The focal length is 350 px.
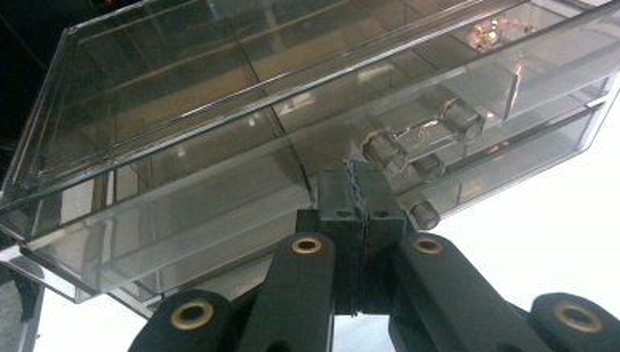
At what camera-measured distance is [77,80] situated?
0.159 metres

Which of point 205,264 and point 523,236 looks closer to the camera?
point 205,264

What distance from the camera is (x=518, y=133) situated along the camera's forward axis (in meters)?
0.150

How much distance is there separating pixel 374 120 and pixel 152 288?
0.317ft

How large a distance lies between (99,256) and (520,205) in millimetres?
183

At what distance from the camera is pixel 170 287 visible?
0.130 meters

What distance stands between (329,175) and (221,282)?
0.068 metres

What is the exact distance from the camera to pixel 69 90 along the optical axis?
0.149m

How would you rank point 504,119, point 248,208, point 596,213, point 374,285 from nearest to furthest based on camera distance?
1. point 374,285
2. point 248,208
3. point 504,119
4. point 596,213

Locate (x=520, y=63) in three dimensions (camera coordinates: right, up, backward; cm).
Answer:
(7.6, 4.1, -12.5)

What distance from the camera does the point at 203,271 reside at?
13.0 centimetres

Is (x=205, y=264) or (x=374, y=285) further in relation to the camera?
(x=205, y=264)

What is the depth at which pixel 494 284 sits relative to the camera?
0.153 metres

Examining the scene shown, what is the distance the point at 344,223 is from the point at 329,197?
0.011 metres

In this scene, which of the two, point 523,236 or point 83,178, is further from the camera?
point 523,236

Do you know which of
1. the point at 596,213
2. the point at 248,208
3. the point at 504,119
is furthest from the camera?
the point at 596,213

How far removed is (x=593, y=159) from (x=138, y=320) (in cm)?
25.5

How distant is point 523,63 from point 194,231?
0.129m

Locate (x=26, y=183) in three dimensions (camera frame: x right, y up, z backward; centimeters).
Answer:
(-8.0, -0.2, -9.8)

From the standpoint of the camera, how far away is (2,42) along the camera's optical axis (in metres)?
0.833

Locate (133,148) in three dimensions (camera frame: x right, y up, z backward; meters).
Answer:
(-0.048, 0.008, -0.095)

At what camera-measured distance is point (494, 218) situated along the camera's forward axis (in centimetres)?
17.3

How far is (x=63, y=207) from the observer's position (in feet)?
0.337
